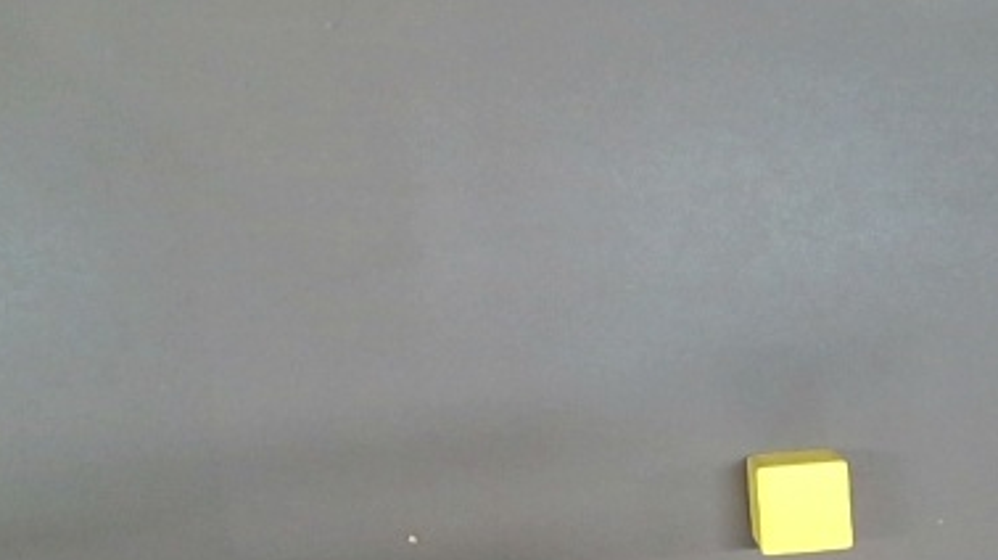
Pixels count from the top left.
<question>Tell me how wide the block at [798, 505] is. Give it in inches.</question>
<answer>2.2</answer>
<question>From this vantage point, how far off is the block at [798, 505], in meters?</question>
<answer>0.551</answer>
